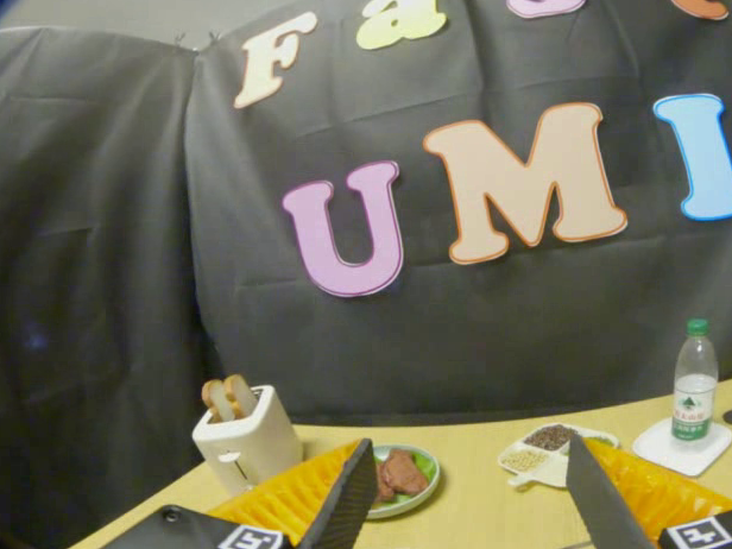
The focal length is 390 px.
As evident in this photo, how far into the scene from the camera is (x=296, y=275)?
918mm

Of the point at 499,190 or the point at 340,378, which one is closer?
the point at 499,190

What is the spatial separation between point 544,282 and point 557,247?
0.266 ft

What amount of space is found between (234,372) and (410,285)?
0.608m

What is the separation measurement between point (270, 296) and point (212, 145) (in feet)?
1.757

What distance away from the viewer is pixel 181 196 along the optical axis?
107.4 centimetres

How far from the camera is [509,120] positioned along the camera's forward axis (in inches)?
26.78

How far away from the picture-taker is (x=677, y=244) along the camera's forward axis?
1.845 feet

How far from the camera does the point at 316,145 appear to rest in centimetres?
87.0

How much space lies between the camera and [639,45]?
536 millimetres

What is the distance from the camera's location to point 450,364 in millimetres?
781

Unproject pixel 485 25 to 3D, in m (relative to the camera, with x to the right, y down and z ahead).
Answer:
(0.214, -0.651, 0.678)

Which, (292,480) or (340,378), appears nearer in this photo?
(292,480)

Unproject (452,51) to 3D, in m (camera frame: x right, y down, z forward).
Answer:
(0.149, -0.569, 0.717)

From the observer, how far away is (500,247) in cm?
71.3

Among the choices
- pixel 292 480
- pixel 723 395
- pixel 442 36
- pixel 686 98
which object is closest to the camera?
pixel 292 480

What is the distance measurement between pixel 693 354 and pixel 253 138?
3.529 ft

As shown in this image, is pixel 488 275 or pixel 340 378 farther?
pixel 340 378

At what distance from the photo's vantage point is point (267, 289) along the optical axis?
95.9cm

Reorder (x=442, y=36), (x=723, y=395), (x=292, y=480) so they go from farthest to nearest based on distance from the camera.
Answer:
(x=442, y=36) > (x=723, y=395) > (x=292, y=480)

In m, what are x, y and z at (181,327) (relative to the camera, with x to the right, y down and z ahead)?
(-0.546, 0.161, 1.031)

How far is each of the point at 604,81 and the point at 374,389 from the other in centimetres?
92.0

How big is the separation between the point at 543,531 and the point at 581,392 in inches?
16.81
